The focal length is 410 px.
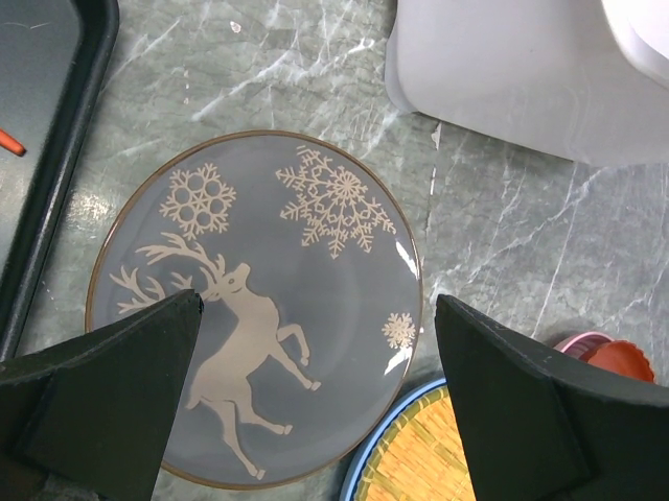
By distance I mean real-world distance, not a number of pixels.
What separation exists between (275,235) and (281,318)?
5.4cm

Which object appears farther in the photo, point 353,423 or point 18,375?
point 353,423

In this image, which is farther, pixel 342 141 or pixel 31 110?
pixel 342 141

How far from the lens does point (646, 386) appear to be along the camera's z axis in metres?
0.070

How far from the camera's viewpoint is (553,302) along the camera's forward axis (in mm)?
431

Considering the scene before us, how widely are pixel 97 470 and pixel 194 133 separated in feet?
0.646

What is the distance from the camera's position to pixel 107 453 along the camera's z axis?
3.52 inches

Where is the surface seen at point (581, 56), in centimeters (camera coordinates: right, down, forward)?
(11.5, -9.1, 18.7)

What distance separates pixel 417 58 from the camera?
0.268m

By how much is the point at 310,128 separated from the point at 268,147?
48mm

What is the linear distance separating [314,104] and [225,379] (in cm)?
18.9

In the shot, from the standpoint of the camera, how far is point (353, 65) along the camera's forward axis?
298 mm

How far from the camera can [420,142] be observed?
332 millimetres

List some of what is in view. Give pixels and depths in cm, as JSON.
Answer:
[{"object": "black tray", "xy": [42, 104], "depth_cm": 20.1}]

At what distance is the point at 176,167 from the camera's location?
216 millimetres

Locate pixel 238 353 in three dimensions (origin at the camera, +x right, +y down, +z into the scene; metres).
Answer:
(-0.057, 0.061, 0.247)

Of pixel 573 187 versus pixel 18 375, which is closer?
pixel 18 375

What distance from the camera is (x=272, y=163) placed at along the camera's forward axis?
0.249 m
